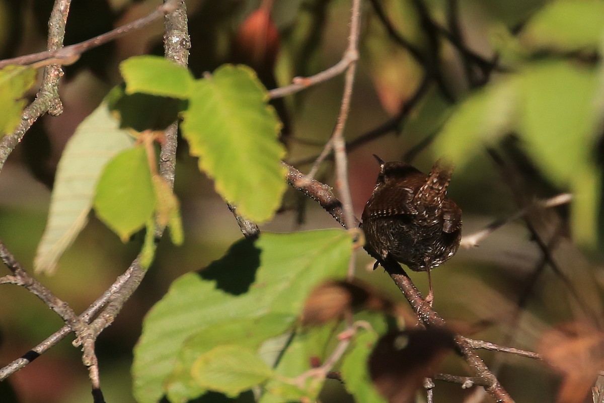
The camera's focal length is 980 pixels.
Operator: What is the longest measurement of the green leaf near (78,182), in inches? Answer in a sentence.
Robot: The length of the green leaf near (78,182) is about 3.9 inches.
